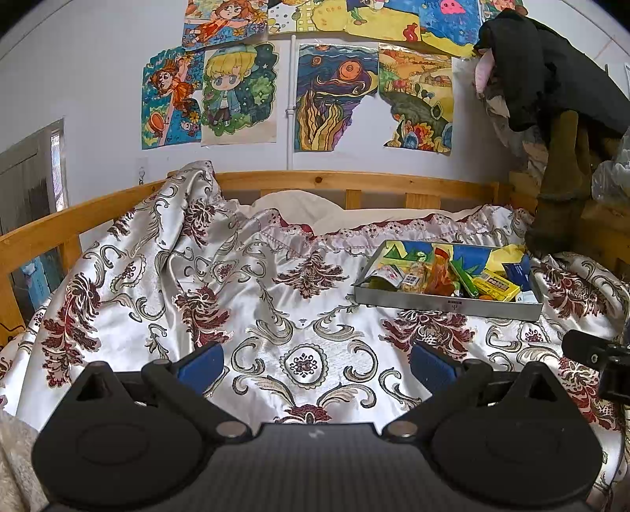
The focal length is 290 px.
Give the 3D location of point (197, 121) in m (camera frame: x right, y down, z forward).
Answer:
(-0.406, -0.510, 0.830)

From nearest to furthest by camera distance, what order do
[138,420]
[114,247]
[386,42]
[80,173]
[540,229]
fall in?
1. [138,420]
2. [114,247]
3. [540,229]
4. [386,42]
5. [80,173]

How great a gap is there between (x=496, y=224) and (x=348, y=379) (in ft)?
2.072

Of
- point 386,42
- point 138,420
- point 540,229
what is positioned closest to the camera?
point 138,420

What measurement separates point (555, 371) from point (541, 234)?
13.48 inches

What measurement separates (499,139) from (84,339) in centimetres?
121.0

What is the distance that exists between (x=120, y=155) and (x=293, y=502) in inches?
47.86

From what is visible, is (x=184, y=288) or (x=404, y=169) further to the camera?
(x=404, y=169)

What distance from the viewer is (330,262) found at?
2.246ft

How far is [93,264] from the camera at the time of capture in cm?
33.6

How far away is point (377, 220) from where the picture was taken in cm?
81.2

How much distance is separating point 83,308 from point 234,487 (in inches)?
13.43

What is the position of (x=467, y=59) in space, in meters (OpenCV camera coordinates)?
(0.525, -0.749, 0.714)

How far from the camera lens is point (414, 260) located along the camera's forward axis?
2.230 ft

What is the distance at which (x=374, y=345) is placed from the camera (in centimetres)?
39.9

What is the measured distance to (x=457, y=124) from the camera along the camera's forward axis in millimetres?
821

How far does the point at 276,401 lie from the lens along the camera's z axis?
0.286 metres

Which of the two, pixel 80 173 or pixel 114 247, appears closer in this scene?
pixel 114 247

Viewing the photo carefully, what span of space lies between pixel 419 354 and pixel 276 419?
20.2cm

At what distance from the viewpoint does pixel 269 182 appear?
0.857m

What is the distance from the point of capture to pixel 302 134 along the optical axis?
856 millimetres

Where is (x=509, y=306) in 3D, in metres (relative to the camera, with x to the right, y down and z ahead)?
(0.328, 0.057, 0.418)
